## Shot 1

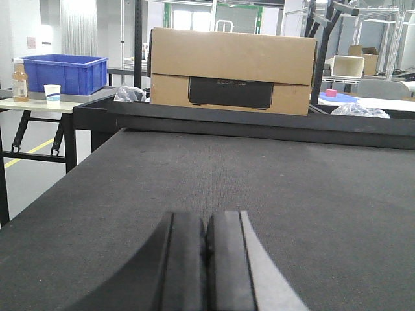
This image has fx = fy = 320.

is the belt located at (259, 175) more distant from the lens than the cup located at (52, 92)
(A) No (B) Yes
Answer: (A)
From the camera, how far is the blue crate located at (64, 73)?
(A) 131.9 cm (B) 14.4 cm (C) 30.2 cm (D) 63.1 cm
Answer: (A)
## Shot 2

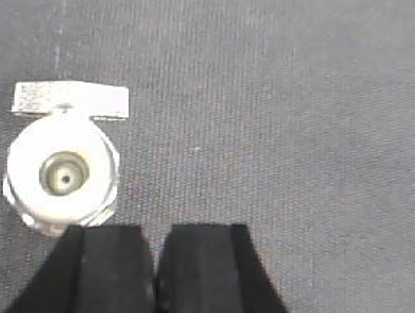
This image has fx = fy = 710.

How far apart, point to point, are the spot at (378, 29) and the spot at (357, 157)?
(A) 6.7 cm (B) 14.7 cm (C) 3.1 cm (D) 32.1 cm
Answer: (A)
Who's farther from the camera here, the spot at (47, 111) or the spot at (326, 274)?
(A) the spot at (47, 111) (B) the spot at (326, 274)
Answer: (B)
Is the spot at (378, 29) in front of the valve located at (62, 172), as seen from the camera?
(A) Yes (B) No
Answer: (B)
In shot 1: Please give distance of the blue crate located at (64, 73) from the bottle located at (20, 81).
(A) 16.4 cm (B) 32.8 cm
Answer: (A)
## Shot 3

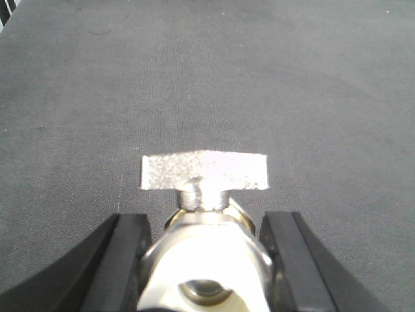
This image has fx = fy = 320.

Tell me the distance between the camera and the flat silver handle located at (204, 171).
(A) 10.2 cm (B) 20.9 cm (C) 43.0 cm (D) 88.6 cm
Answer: (A)
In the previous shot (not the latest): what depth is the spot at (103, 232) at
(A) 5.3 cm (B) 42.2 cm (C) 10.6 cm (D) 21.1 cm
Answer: (C)
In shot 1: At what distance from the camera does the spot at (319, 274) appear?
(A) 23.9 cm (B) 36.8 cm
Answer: (B)
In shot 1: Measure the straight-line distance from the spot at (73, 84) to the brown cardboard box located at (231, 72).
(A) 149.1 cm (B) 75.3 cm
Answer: (B)
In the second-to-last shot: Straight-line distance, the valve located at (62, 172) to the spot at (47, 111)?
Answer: 2.9 cm
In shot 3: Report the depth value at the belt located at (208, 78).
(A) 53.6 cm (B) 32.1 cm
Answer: (A)
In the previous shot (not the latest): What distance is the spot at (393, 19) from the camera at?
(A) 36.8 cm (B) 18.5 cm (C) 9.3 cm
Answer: (A)
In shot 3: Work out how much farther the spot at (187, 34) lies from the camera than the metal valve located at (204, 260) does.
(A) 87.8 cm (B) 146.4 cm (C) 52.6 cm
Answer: (C)
